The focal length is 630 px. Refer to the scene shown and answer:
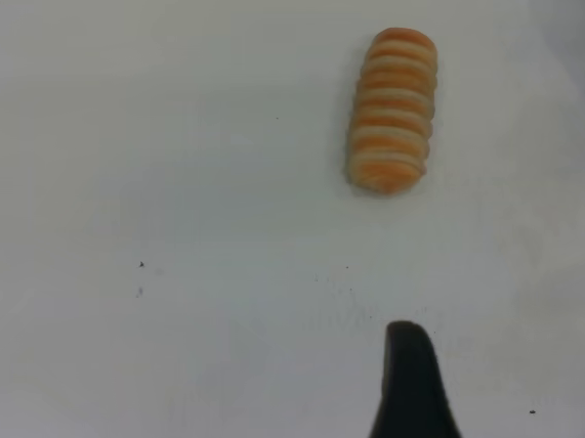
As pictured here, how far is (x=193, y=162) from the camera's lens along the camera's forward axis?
1.659 ft

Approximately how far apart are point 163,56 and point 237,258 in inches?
7.69

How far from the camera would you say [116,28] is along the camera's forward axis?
55.4cm

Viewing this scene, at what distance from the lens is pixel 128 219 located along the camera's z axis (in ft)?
1.592

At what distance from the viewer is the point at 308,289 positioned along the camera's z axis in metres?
0.466

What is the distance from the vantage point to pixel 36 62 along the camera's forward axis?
1.766ft

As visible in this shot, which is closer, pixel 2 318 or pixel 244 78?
pixel 2 318

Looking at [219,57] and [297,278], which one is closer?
[297,278]

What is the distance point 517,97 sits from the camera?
535 mm

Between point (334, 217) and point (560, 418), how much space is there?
0.214m

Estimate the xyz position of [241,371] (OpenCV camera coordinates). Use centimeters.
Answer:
(-3.6, 10.8, 44.2)

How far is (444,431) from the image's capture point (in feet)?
0.289

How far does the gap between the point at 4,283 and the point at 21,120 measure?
0.454ft

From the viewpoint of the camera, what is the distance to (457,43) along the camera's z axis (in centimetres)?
55.6

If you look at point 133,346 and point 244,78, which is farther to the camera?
point 244,78

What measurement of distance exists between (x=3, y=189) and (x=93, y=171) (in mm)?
68

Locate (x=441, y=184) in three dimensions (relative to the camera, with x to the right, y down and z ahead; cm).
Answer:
(11.9, -2.8, 50.2)

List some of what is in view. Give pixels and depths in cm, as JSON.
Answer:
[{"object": "bread", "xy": [393, 110], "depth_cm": 48.3}]
